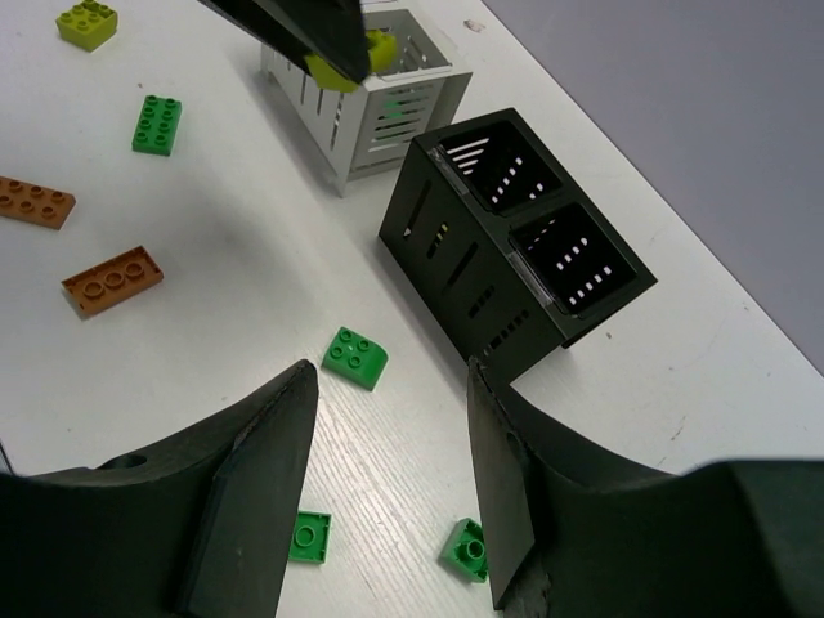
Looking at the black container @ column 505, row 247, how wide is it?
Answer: 0.189 m
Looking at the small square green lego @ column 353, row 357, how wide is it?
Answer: 0.046 m
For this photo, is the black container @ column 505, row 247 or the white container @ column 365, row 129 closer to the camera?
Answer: the black container
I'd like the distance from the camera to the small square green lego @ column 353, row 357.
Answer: 0.404 m
